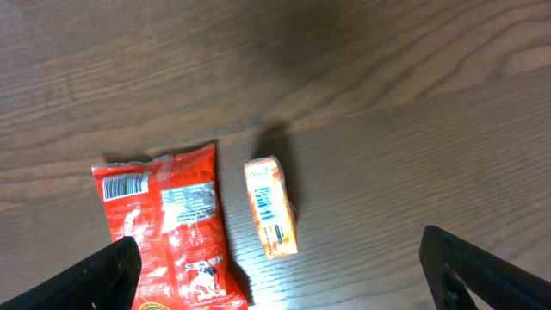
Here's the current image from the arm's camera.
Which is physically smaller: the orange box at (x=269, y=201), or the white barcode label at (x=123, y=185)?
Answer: white barcode label
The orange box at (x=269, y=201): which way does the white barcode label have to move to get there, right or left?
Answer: right
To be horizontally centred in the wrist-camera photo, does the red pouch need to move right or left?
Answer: right
